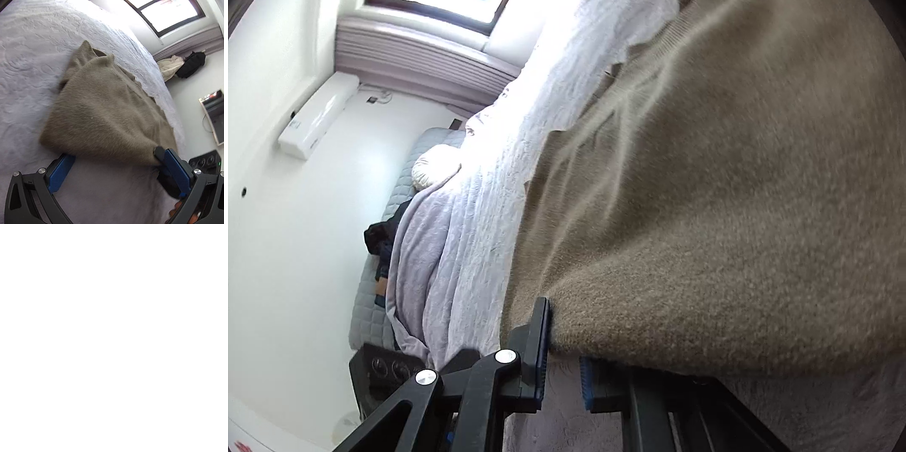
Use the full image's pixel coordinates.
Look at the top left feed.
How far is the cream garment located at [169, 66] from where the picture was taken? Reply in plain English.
In camera coordinates, the cream garment located at [169, 66] has a depth of 154.2 cm.
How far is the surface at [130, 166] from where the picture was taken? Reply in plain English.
In camera coordinates, the surface at [130, 166] has a depth of 15.1 cm.
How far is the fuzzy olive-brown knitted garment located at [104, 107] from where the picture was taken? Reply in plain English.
In camera coordinates, the fuzzy olive-brown knitted garment located at [104, 107] has a depth of 15.2 cm.
